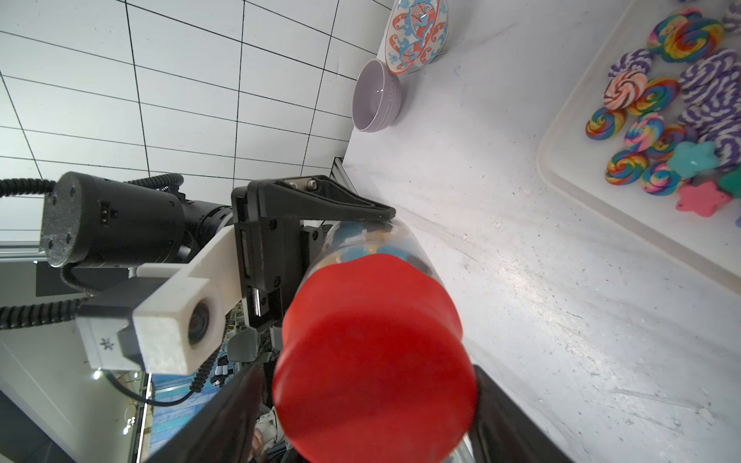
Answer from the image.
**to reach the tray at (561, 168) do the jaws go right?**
Yes.

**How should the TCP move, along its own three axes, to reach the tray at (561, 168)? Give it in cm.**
Right by 20.0 centimetres, up by 2.5 centimetres, forward by 19.7 centimetres.

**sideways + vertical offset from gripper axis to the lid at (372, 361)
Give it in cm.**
Right by 0.3 centimetres, up by 2.4 centimetres.

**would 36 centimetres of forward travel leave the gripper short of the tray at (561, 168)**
No.

